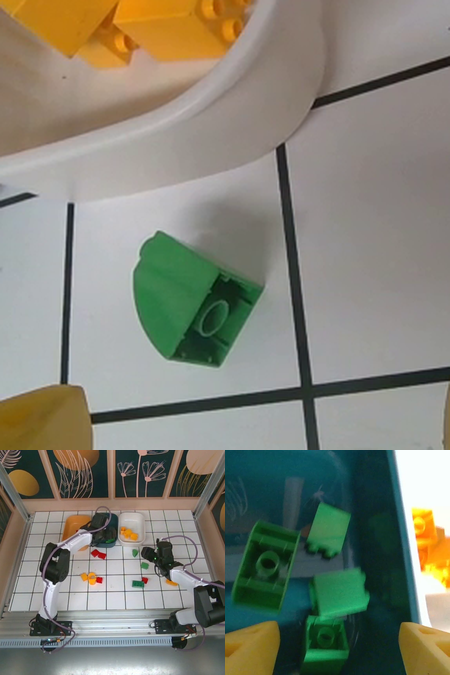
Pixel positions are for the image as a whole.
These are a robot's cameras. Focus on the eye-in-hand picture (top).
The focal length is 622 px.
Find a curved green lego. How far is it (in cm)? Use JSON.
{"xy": [193, 298], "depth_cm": 18.8}
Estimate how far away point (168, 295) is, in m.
0.192
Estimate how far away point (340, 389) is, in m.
0.190
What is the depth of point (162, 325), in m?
0.190
